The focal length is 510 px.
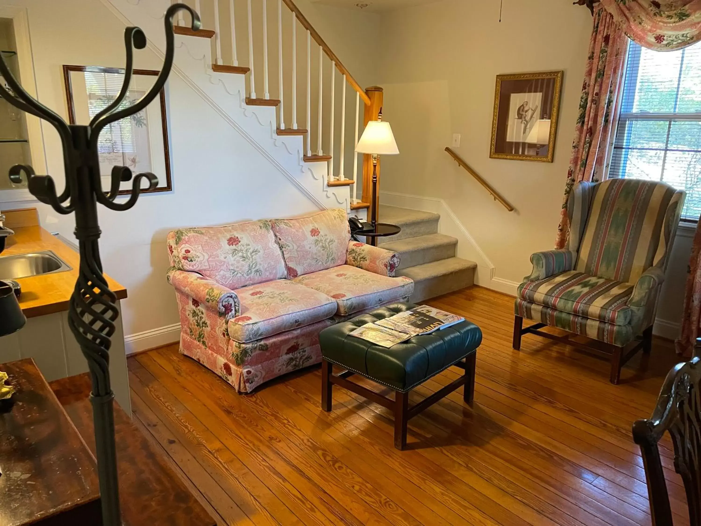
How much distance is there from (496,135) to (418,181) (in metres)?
1.05

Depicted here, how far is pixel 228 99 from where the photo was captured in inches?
134

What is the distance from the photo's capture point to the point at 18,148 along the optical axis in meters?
2.83

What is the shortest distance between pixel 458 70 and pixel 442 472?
371cm

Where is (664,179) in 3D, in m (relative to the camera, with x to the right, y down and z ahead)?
(2.28, -0.61, 3.69)

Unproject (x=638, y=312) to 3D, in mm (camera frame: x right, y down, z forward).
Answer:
(1708, 293, 3021)

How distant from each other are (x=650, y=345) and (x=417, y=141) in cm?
287

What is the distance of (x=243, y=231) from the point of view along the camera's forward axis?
3.39m

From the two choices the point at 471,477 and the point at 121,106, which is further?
the point at 121,106

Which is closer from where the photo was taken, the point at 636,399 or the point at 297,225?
the point at 636,399

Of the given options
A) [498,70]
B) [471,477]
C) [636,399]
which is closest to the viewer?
[471,477]

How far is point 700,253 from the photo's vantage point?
3299 mm

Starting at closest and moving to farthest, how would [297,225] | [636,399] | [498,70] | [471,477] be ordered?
[471,477], [636,399], [297,225], [498,70]

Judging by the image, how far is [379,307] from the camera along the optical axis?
3.34 metres

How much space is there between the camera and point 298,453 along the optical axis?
2395mm

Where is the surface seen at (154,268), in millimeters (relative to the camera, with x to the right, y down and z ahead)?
(-1296, 39, 3357)

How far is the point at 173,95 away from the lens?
126 inches

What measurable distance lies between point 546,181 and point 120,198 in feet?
10.7

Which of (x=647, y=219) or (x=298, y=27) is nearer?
(x=647, y=219)

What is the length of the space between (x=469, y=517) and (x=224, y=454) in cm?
112

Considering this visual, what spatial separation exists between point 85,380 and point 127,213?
2.01 meters

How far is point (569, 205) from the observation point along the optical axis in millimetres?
3729

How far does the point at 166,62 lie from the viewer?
51 cm
